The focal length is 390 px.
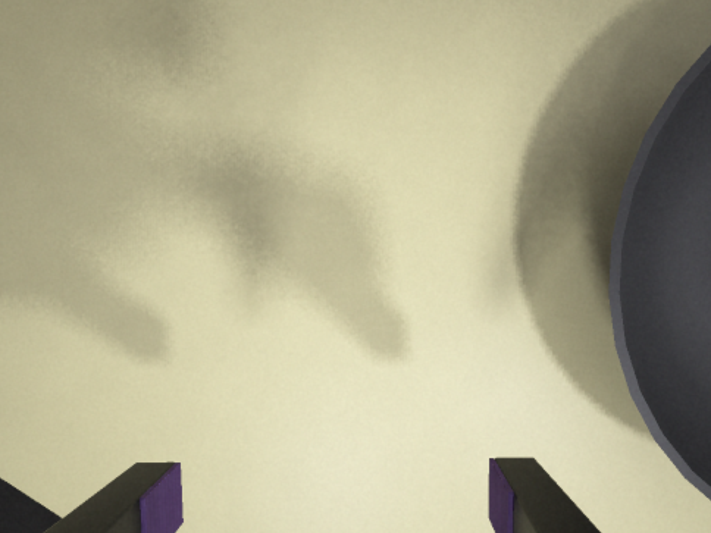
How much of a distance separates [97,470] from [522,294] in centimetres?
17.4

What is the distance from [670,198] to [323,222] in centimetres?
12.1

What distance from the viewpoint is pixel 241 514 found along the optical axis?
14.8 cm

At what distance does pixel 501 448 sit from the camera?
5.55 inches

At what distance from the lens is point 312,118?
144mm

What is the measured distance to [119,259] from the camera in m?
0.150

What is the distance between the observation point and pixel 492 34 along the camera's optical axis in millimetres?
140

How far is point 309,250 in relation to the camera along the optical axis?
0.476 ft

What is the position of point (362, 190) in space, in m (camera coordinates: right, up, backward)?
(0.003, 0.028, -0.144)

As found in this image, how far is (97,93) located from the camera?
0.150 metres

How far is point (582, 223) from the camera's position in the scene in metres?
0.138

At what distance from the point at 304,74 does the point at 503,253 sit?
0.096 meters

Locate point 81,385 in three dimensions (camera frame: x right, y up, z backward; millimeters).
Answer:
(-102, -45, -152)

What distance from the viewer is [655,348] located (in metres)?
0.125

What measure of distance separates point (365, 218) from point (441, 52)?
6.4 centimetres

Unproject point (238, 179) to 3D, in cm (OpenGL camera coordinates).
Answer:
(-4.1, 3.1, -14.7)
